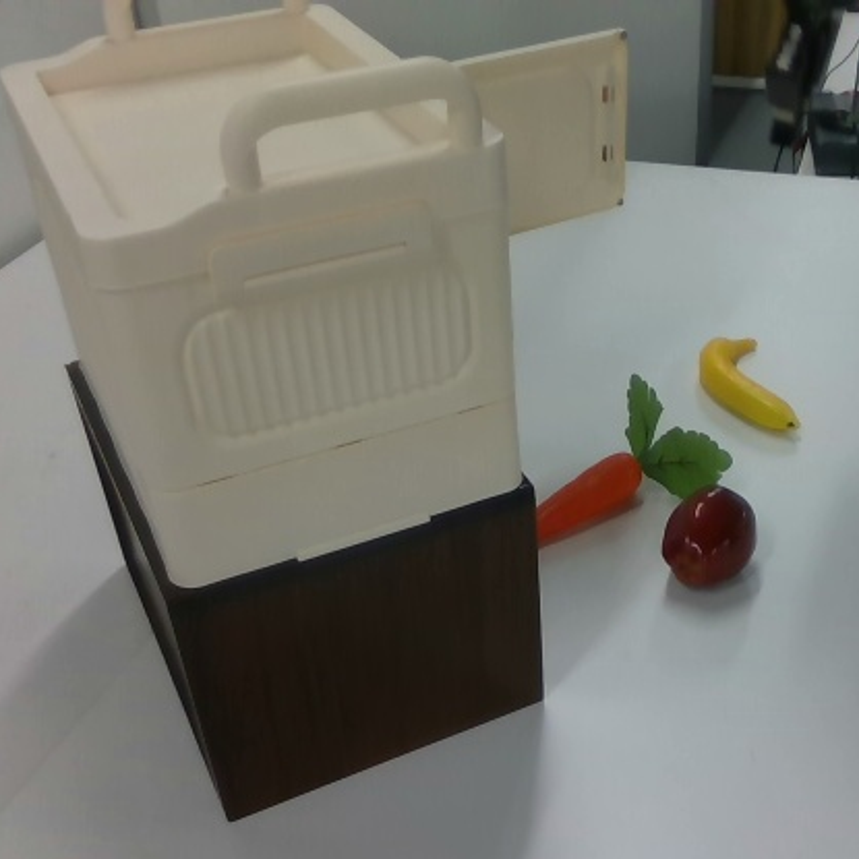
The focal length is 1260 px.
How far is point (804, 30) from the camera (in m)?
0.997
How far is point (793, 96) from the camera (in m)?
1.027
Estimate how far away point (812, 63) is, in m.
1.032
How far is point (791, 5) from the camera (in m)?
0.992
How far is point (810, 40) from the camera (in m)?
1.009
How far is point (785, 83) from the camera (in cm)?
101.4
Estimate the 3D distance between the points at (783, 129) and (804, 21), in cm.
10.5
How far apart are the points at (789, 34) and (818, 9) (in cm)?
3.0
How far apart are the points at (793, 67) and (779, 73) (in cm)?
1.2
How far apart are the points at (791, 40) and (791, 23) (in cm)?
1.3
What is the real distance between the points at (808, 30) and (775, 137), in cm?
11.0
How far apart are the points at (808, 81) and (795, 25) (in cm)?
5.7
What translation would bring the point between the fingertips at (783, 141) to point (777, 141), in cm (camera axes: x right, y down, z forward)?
-0.6, 0.1, -0.5
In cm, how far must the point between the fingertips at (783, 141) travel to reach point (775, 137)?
1.6
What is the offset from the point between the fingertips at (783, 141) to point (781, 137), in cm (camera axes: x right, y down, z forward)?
-0.5, 0.1, -1.6
